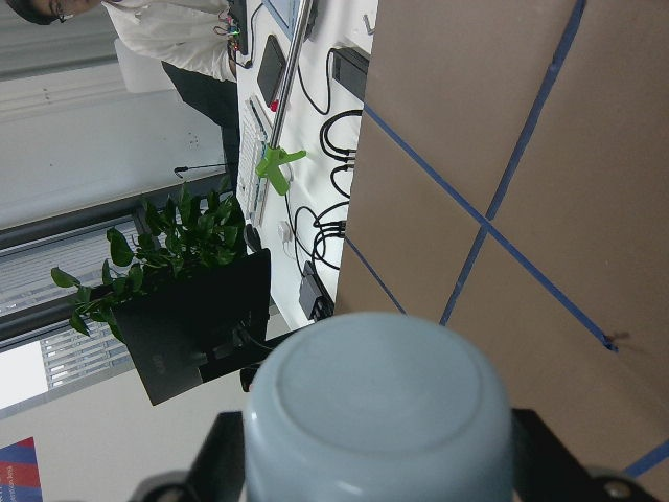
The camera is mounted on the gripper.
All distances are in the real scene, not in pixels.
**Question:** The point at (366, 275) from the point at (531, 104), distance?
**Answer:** 42.4 centimetres

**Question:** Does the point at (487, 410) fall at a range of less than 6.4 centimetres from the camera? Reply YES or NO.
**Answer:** NO

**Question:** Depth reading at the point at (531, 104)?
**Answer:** 40.1 centimetres

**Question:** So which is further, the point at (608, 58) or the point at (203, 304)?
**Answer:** The point at (203, 304)

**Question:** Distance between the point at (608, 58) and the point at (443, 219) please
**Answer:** 25.0 centimetres

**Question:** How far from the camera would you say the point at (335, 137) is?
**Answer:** 84.6 centimetres

